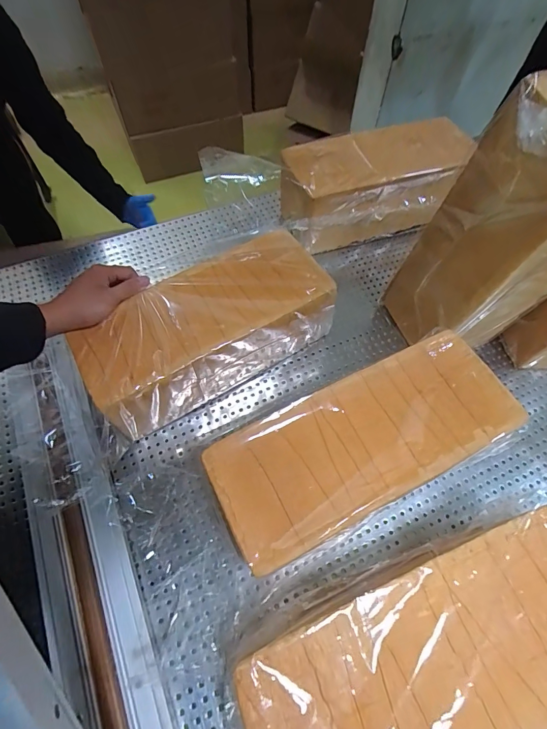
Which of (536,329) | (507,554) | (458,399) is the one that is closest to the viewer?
(507,554)

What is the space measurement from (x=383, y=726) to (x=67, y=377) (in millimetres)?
524

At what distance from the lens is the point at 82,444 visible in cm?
48.4

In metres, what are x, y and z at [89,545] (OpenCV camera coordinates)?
(-0.218, 0.215, 0.440)

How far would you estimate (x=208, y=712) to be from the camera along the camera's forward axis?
39.5 cm

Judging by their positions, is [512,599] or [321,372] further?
[321,372]

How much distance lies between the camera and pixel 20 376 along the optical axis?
20.94 inches

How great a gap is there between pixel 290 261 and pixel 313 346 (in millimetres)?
153

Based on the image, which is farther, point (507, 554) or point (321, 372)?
point (321, 372)

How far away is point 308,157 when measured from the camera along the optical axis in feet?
2.068

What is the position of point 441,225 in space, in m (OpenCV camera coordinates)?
(0.214, -0.176, 0.472)

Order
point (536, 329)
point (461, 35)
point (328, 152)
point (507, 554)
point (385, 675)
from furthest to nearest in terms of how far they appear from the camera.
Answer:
point (461, 35), point (328, 152), point (536, 329), point (507, 554), point (385, 675)

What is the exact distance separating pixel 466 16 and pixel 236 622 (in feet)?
5.210

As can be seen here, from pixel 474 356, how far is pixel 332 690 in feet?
1.214

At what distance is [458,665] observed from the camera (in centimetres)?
31.6

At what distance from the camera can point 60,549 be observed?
0.441 m

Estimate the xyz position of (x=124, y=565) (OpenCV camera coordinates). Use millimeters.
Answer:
(-176, 238, 439)

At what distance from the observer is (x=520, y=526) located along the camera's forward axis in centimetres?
36.4

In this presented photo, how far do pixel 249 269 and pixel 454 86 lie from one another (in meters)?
1.296

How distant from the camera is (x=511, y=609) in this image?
0.334 m

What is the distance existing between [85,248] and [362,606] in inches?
28.09

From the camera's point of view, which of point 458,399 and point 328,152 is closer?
point 458,399

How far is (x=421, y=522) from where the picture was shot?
1.590 feet
